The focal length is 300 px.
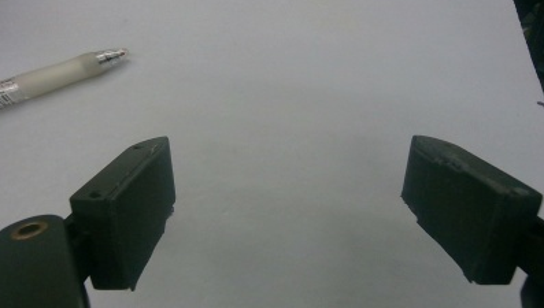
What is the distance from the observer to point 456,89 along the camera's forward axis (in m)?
0.160

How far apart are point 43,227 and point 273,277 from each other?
3.05 inches

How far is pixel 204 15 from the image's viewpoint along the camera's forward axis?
0.608 feet

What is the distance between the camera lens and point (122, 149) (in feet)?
0.451

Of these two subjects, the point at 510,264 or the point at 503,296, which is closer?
the point at 510,264

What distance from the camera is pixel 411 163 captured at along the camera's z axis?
92 millimetres

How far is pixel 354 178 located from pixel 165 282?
0.089 m

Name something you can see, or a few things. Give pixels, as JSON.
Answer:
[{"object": "clear pen", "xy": [47, 75]}]

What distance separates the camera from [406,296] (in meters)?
0.111

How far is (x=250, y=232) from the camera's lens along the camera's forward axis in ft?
0.398

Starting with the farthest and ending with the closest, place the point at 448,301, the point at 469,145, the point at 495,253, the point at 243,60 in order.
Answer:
the point at 243,60, the point at 469,145, the point at 448,301, the point at 495,253

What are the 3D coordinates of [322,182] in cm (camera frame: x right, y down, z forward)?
(2.3, 1.3, 13.3)

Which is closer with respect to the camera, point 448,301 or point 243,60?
point 448,301

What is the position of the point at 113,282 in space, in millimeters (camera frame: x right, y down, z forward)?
(-36, 29, 67)

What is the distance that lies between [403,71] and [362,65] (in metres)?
0.023

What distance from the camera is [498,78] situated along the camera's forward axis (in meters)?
0.165

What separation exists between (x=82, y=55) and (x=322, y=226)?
0.489ft

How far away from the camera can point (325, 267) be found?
115mm
